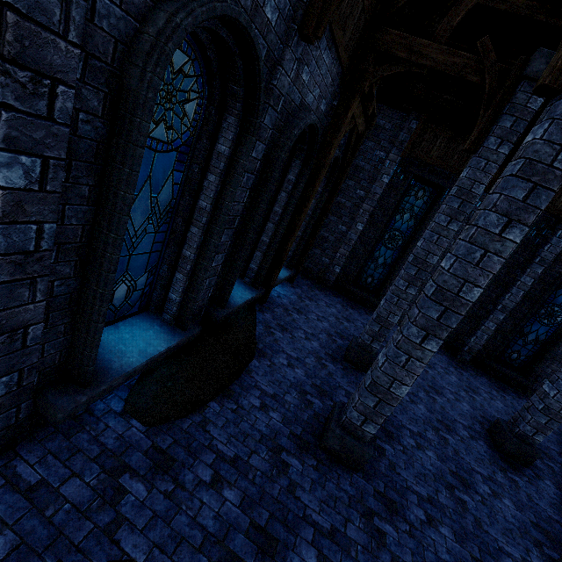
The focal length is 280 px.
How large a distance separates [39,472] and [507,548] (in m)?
6.58

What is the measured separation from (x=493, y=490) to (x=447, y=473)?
1.05 m

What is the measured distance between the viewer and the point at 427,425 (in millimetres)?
6371

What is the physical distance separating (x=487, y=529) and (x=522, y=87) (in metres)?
7.70

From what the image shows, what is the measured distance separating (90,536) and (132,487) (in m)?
0.50

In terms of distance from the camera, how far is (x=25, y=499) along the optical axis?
267cm

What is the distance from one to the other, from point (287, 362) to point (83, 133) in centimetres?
536

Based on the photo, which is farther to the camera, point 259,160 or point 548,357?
point 548,357

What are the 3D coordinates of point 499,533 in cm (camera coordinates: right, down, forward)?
(355, 410, 457)

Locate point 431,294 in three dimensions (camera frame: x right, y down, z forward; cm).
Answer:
(195, 18, 364)

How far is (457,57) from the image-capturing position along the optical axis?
18.2ft

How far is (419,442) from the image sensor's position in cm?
575

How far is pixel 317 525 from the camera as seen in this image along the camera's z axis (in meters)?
3.53

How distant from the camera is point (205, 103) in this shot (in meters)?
3.58

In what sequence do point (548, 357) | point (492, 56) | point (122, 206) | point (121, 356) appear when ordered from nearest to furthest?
point (122, 206) < point (121, 356) < point (492, 56) < point (548, 357)

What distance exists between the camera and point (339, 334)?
8.70 meters

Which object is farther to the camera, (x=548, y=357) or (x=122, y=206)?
(x=548, y=357)

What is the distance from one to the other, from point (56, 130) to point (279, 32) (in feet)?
10.1

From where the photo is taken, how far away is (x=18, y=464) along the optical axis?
286 centimetres

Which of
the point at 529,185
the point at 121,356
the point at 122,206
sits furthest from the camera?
the point at 121,356

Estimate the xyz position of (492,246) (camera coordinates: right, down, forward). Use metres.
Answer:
(2.47, -0.41, 3.29)

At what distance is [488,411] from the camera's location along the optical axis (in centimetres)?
824

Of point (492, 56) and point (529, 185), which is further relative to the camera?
point (492, 56)
